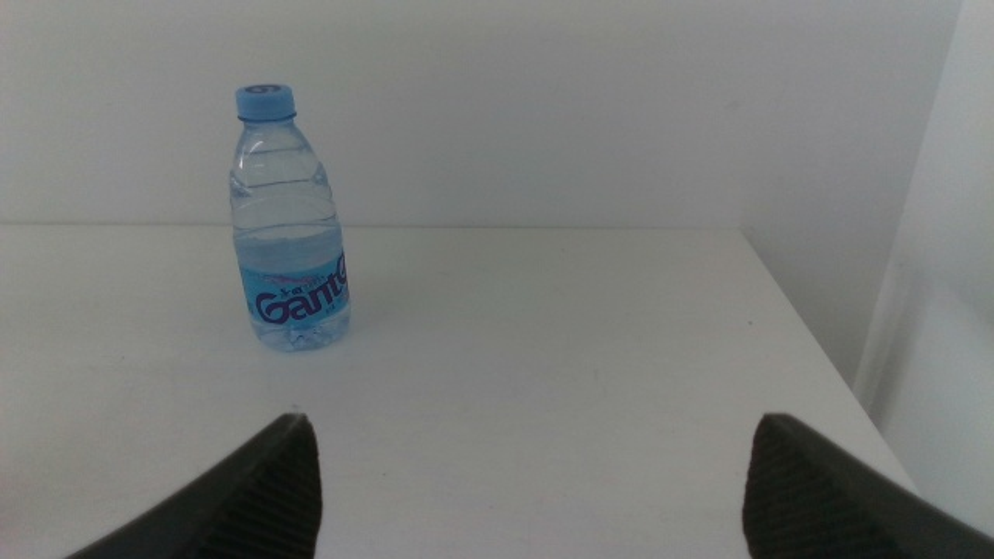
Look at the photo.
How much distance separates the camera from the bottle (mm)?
422 mm
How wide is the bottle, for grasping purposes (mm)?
61 mm
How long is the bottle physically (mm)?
165 mm
